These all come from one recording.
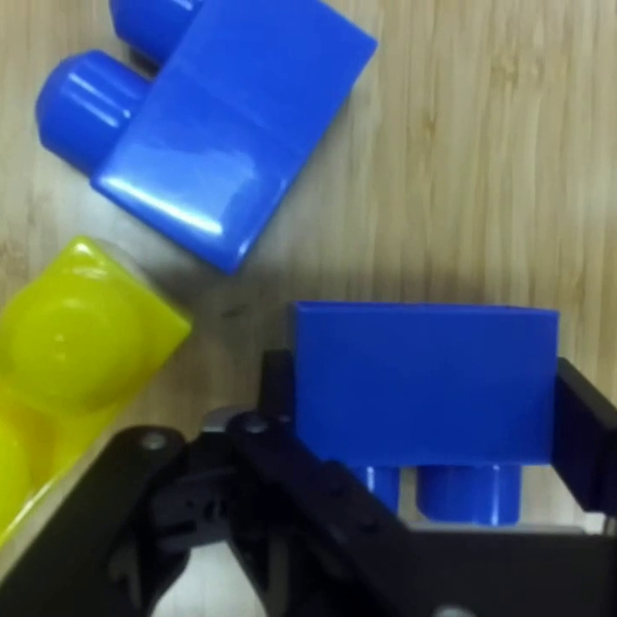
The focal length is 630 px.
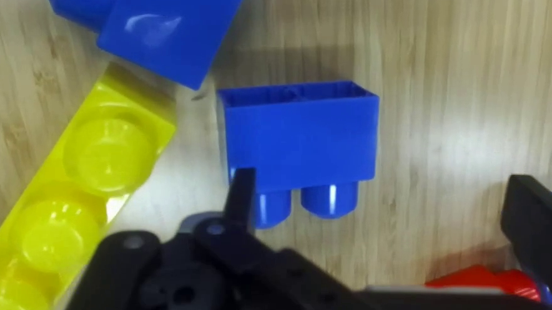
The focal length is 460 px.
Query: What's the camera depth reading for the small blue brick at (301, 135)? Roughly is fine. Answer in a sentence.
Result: The range from the camera to the small blue brick at (301, 135) is 18 cm.
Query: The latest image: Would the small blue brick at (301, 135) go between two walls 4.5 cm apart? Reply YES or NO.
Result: NO
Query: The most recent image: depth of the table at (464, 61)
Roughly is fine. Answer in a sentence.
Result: The table at (464, 61) is at a depth of 23 cm.
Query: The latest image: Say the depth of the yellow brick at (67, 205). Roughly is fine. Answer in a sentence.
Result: The camera is separated from the yellow brick at (67, 205) by 15 cm.
